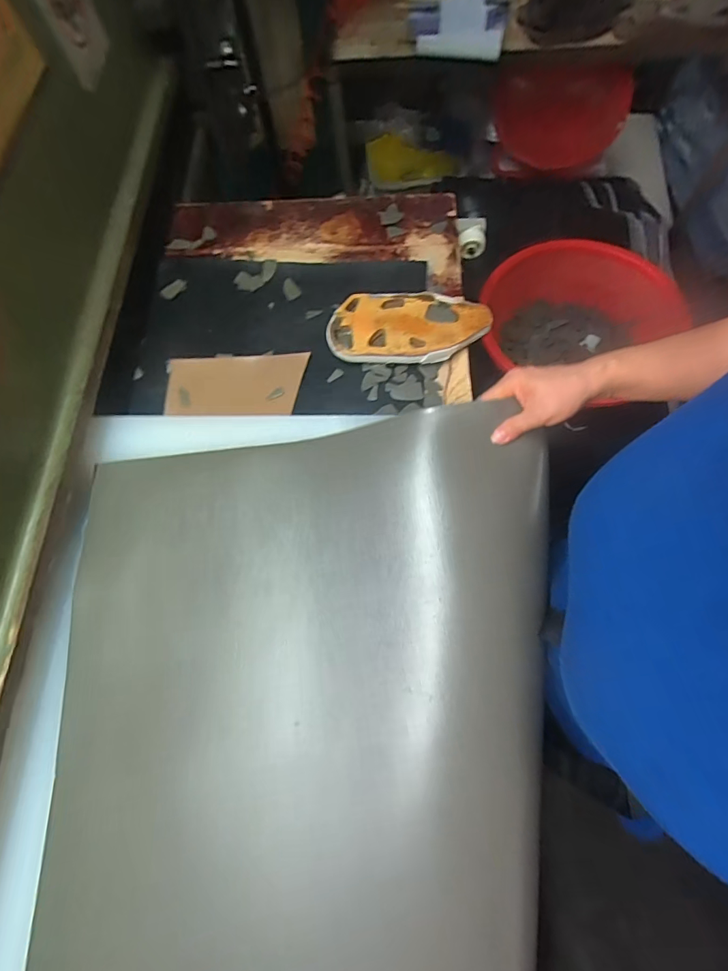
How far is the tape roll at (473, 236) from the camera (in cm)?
73.1
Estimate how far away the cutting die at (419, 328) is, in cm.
61.0
